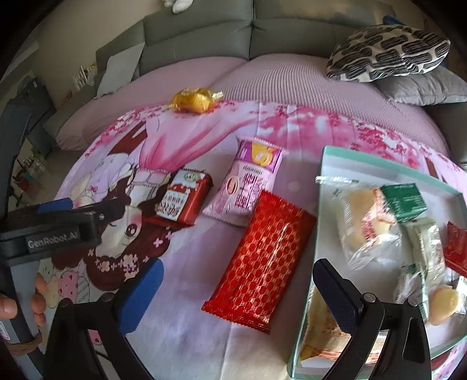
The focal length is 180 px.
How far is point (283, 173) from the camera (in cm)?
20.5
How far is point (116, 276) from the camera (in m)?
0.17
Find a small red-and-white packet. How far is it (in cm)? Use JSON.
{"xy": [184, 202], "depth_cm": 18.1}
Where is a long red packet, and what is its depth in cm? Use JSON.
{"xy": [263, 260], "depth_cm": 14.3}
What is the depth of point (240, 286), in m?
0.14
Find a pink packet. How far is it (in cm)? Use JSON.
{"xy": [251, 183], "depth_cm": 17.0}
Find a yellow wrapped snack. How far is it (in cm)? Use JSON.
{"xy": [194, 101], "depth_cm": 28.8}
